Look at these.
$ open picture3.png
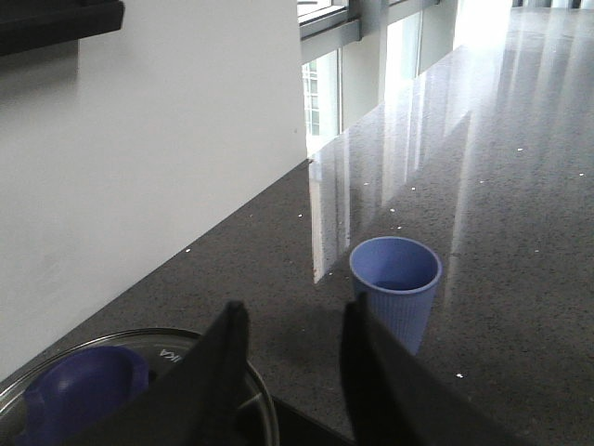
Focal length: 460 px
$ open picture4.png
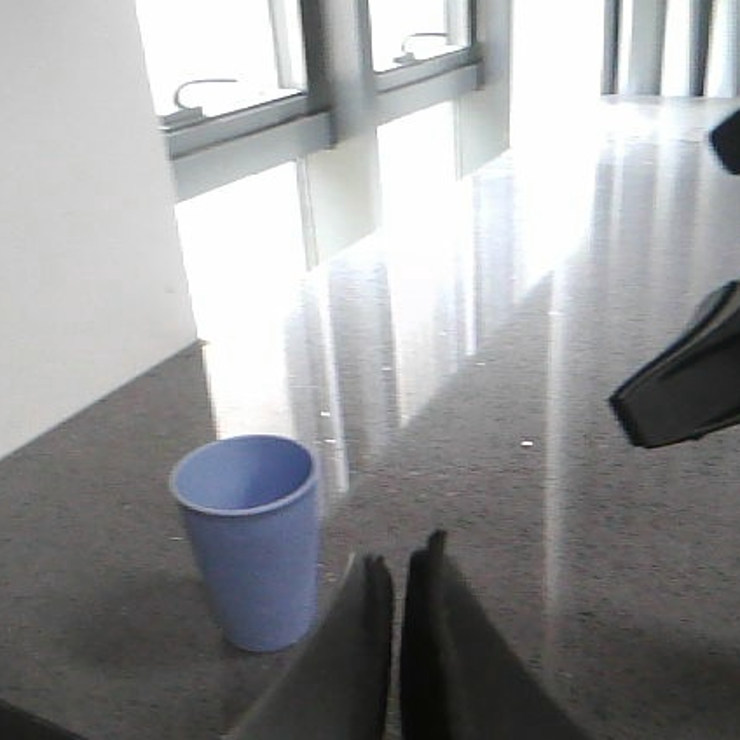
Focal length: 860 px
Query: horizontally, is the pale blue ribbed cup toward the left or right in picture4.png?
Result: Left
